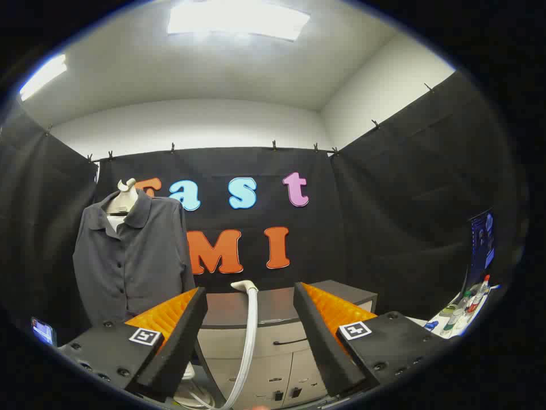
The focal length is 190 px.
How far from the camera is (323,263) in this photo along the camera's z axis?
135.0 cm

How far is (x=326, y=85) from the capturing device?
2.082 m

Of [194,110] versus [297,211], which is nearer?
[297,211]

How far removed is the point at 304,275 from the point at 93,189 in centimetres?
191.2

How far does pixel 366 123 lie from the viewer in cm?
180.6

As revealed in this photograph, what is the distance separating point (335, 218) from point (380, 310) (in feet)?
3.115

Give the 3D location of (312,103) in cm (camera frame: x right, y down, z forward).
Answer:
(68.1, -184.1, 250.8)

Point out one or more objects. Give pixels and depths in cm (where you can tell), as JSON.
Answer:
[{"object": "white steamer hose", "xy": [248, 336]}, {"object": "hanging grey shirt", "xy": [129, 262], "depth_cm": 43.1}, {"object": "cabinet", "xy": [277, 319], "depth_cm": 43.3}]

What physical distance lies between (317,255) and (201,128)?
203.4 cm

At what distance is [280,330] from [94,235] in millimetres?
707

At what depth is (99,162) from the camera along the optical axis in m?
1.143

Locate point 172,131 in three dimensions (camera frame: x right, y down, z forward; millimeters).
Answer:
(-1180, -1038, 1850)

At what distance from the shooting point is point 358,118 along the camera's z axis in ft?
6.293

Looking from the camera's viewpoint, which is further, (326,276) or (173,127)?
(173,127)

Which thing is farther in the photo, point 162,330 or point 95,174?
point 95,174

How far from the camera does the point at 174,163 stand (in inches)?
50.83

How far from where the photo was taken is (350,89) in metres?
1.902

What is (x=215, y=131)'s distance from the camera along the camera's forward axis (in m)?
2.018
